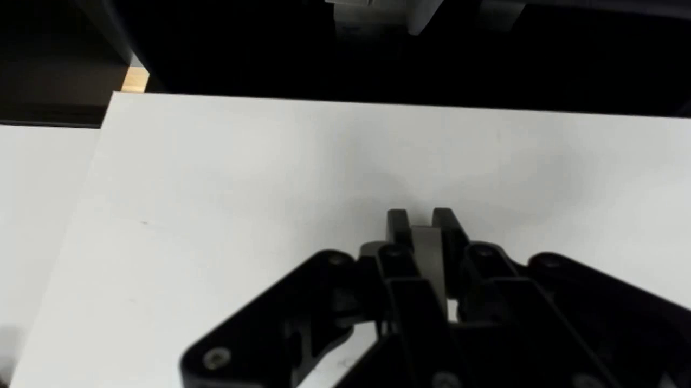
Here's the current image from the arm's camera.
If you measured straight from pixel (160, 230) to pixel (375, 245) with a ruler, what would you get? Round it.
approximately 11 cm
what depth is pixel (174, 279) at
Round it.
approximately 18 cm
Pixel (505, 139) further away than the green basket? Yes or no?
I don't see a green basket.
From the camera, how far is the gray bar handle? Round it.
approximately 14 cm
